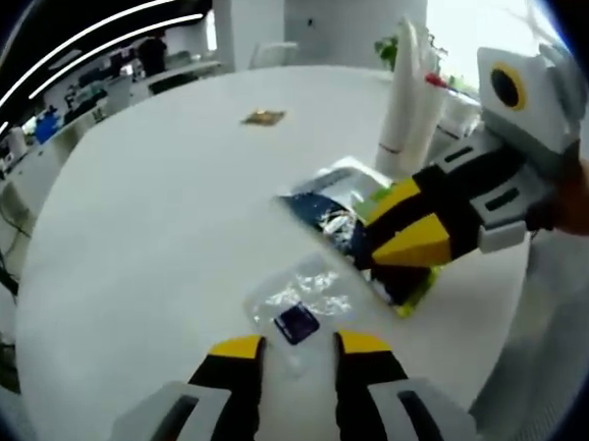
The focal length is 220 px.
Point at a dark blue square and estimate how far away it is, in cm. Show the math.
Pixel: (293, 321)
Edge pixels: (282, 334), (311, 312)
Apparent span = sqrt((311 - 282)^2 + (334 - 312)^2) = 36 px
Physical span: about 2.3 cm
Depth = focal length * physical span / apparent span = 220 * 2.3 / 36 = 14.1 cm
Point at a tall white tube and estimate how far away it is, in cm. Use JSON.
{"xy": [410, 94], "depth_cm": 15.3}
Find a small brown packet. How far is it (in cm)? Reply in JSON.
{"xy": [263, 117], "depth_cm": 34.5}
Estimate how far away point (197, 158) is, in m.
0.26
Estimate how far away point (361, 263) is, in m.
0.16
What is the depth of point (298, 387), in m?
0.10
